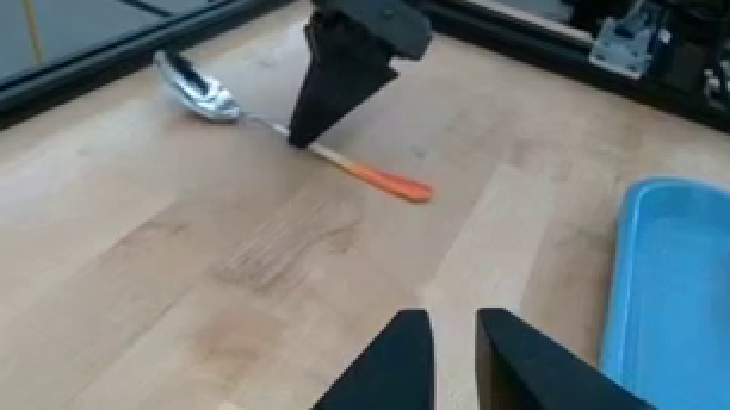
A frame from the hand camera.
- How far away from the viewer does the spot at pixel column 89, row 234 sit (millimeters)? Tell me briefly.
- The spot at pixel column 89, row 234 sits 377 millimeters from the camera.
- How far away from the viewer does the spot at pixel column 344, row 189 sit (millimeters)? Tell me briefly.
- The spot at pixel column 344, row 189 sits 468 millimeters from the camera.
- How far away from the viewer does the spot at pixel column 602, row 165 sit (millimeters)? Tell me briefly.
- The spot at pixel column 602, row 165 sits 579 millimeters from the camera.
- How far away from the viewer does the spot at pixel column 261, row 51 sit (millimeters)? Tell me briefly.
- The spot at pixel column 261, row 51 sits 620 millimeters from the camera.
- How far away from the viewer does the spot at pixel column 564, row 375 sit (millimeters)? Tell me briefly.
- The spot at pixel column 564, row 375 sits 82 millimeters from the camera.
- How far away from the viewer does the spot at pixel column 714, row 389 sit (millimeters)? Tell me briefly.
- The spot at pixel column 714, row 389 sits 381 millimeters from the camera.
